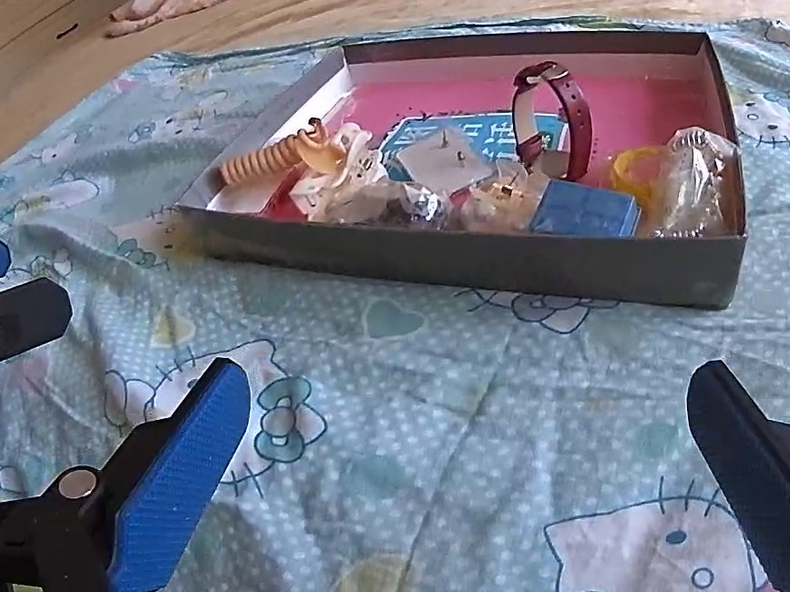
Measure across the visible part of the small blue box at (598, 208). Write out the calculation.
True span ≈ 4.4 cm
Opposite edges: (539, 206), (639, 211)
Span in pixels = √((639 - 539)² + (211 - 206)²) = 100 px
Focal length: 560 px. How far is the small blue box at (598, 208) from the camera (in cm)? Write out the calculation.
Depth = focal length × true span / span in pixels = 560 × 4.4 / 100 = 24.6 cm
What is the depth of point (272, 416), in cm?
22.8
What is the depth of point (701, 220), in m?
0.23
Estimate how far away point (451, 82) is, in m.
0.44
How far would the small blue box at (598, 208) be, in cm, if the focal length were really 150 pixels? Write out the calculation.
Depth = focal length × true span / span in pixels = 150 × 4.4 / 100 = 6.6 cm
